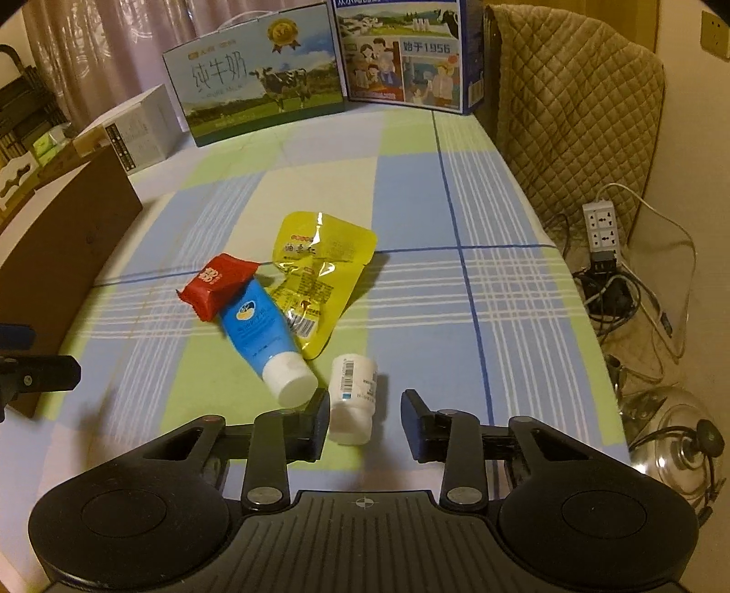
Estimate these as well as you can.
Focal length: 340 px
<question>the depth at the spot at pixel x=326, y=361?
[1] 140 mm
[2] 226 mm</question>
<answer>2</answer>
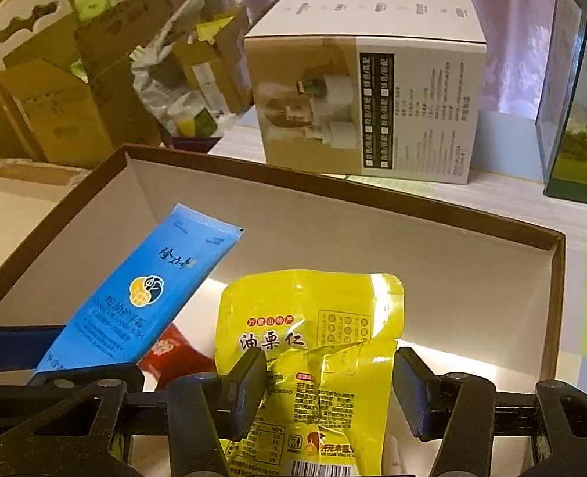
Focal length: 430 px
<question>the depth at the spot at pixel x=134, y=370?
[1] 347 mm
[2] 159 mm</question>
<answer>2</answer>
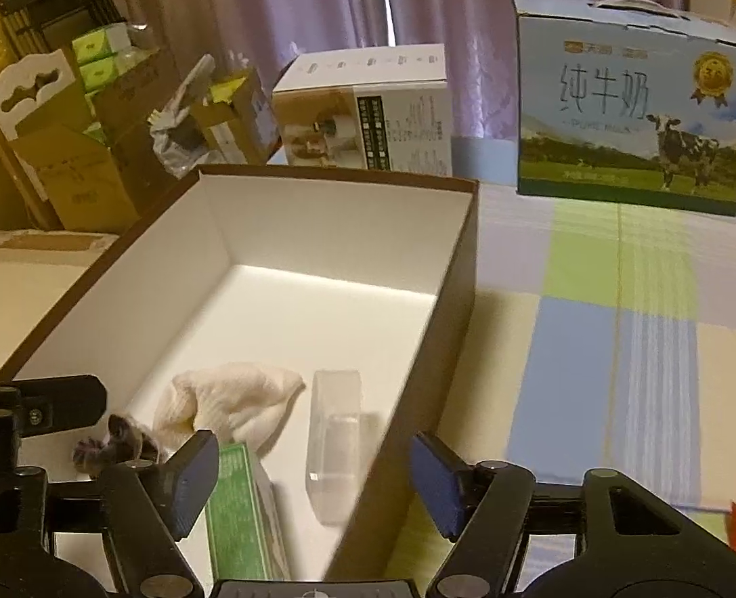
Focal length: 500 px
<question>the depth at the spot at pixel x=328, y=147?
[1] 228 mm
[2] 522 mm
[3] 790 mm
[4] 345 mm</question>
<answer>2</answer>
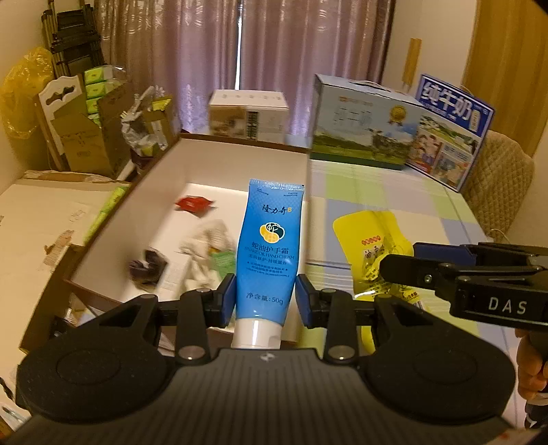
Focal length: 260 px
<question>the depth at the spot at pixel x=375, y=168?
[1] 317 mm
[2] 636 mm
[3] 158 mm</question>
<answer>2</answer>
